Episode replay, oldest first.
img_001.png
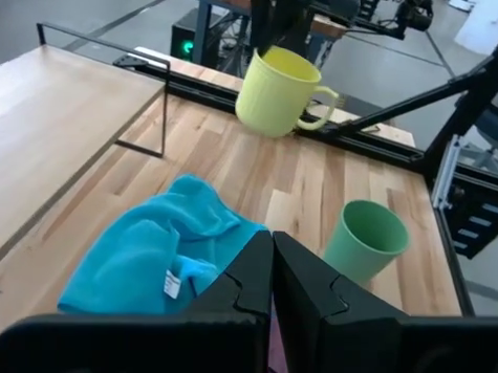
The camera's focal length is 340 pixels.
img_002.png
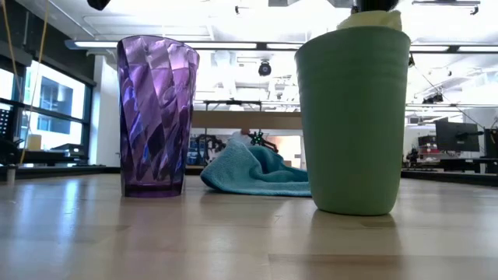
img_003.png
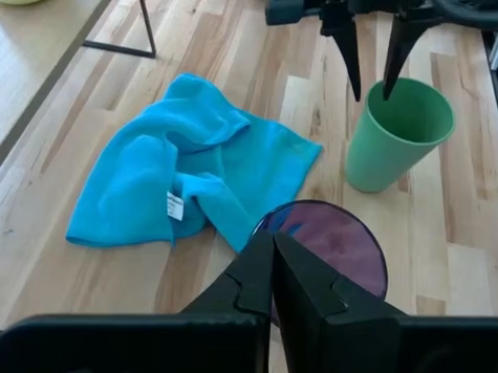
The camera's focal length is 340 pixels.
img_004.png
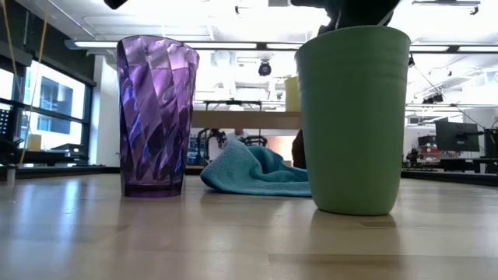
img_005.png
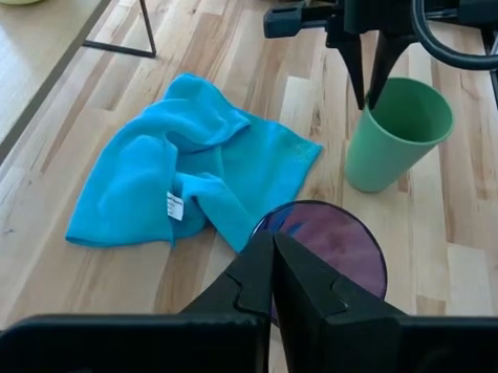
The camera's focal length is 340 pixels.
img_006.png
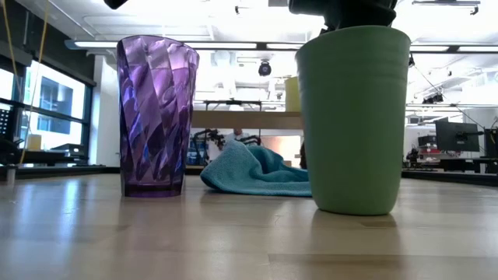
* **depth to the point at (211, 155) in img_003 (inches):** 16
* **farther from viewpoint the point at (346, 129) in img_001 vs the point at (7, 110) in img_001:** point at (346, 129) in img_001
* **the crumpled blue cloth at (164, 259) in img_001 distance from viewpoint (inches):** 15
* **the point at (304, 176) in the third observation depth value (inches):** 17
